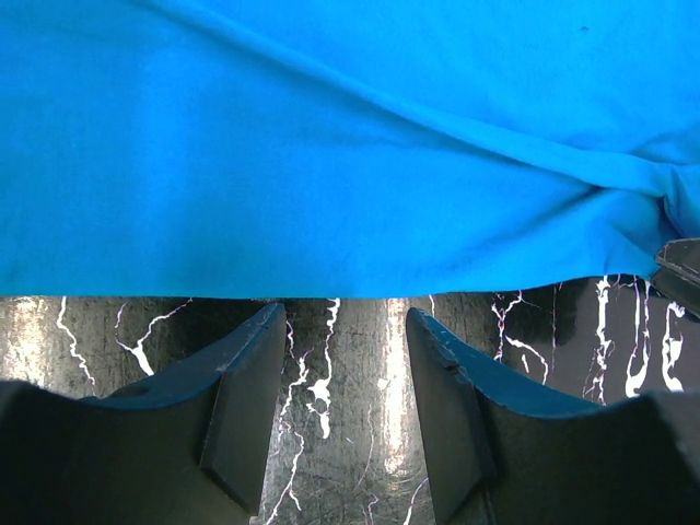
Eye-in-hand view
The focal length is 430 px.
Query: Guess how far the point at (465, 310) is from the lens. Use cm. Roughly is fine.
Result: 22 centimeters
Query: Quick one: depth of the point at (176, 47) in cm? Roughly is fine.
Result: 16 centimeters
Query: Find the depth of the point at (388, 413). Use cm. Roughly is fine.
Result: 20 centimeters
